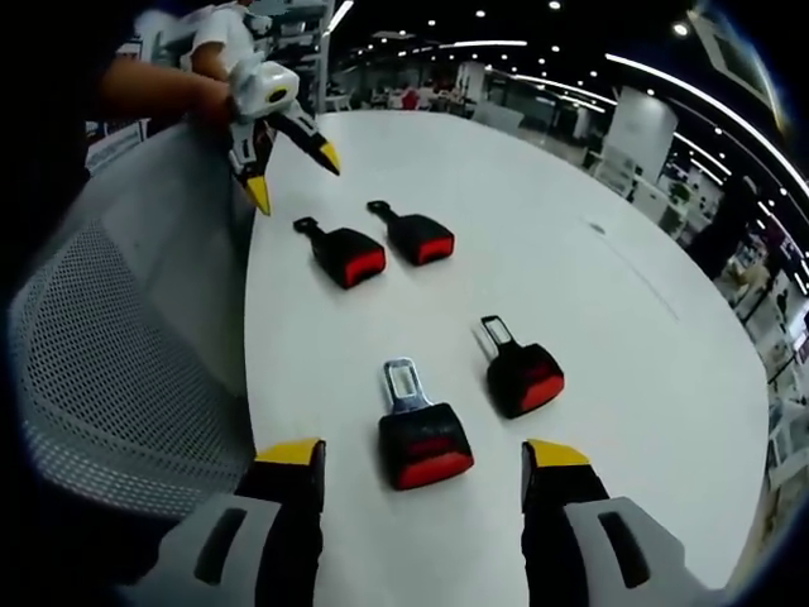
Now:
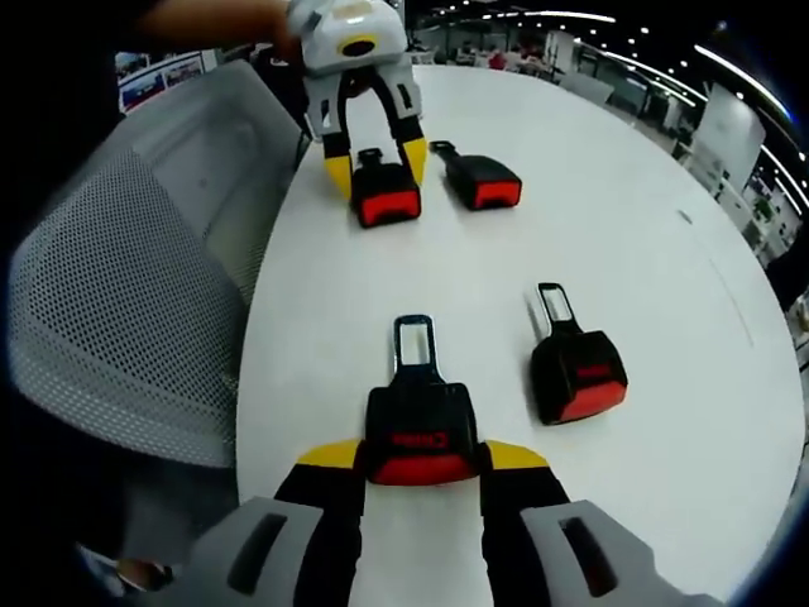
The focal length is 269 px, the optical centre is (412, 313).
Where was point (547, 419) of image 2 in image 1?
[512, 415]
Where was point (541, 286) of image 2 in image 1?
[483, 319]
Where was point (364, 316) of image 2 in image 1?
[350, 366]
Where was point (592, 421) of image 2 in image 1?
[544, 410]
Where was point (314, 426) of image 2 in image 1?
[333, 462]
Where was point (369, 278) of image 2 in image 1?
[346, 334]
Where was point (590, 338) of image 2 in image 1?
[529, 350]
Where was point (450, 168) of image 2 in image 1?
[392, 229]
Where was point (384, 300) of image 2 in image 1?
[363, 350]
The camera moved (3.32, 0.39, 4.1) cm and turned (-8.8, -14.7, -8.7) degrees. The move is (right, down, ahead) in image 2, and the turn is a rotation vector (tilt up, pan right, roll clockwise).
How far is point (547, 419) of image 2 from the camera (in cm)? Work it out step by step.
Match in image 1: (512, 415)
Lens distortion: too large to triangulate
Depth by eye ≈ 12.7 cm
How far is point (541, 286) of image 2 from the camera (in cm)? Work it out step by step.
Match in image 1: (483, 319)
Lens distortion: too large to triangulate
Depth by eye ≈ 17.2 cm
